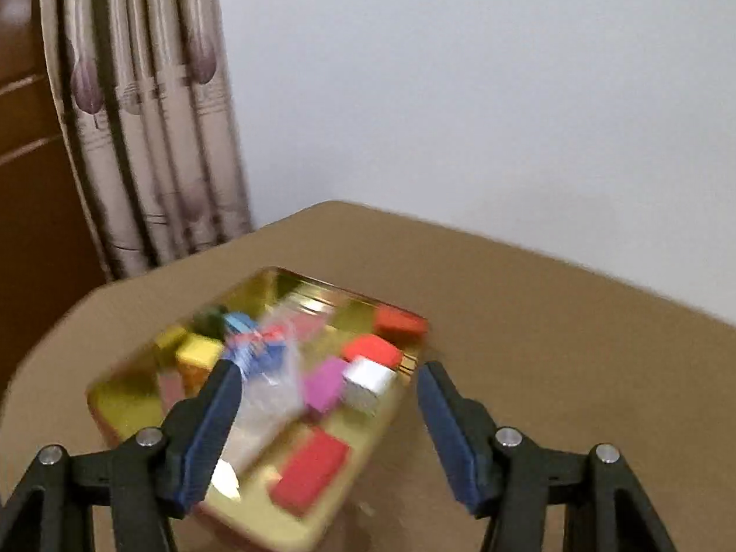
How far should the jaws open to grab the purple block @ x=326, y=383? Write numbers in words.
Three centimetres.
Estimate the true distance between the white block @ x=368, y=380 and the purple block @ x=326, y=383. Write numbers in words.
Four centimetres.
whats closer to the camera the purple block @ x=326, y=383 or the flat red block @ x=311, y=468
The flat red block.
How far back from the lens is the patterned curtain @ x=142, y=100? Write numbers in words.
Sixty-nine centimetres.
